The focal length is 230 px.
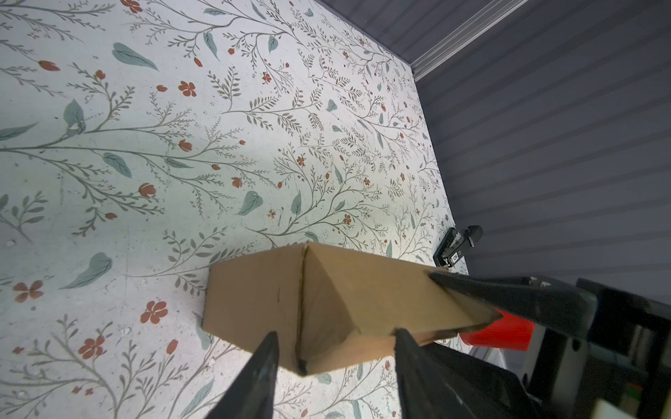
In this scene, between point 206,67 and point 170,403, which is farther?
point 206,67

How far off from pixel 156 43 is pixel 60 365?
0.844 ft

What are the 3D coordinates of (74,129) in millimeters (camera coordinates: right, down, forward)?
(-195, -56, 176)

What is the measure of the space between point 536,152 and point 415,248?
0.391m

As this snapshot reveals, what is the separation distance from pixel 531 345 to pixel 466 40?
2.487 ft

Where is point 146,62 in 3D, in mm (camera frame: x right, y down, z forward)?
(-176, -129, 219)

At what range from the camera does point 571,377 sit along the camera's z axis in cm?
11.5

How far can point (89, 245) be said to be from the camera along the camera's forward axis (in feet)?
0.548

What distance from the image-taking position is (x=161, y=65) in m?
0.228

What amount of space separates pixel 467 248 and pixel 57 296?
59.8cm

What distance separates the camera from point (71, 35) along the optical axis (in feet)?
0.614

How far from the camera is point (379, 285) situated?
11.3 centimetres

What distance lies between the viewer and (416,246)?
0.472 m

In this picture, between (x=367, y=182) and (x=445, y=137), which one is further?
(x=445, y=137)

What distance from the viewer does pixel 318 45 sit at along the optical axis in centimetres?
40.8

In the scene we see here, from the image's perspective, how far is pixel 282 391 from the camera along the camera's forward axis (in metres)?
0.233
